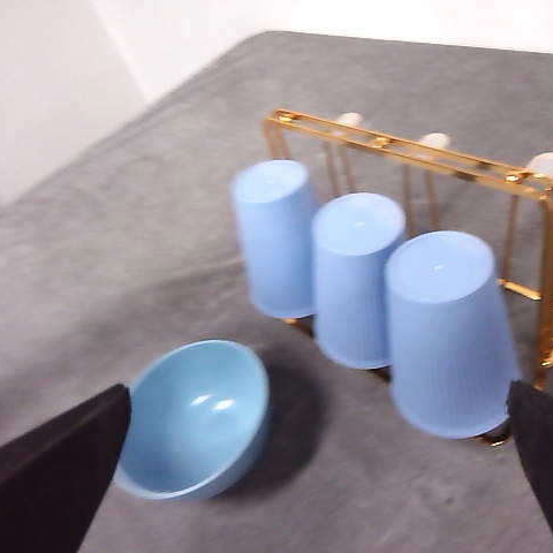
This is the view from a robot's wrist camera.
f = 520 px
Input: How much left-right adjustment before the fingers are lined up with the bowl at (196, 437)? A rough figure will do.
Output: left by 0.10 meters
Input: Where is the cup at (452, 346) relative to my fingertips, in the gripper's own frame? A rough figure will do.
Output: right by 0.07 meters, down by 0.06 meters, forward by 0.14 meters
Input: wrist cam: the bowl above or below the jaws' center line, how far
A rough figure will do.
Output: down by 0.19 meters
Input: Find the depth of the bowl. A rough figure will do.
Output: ~0.41 meters
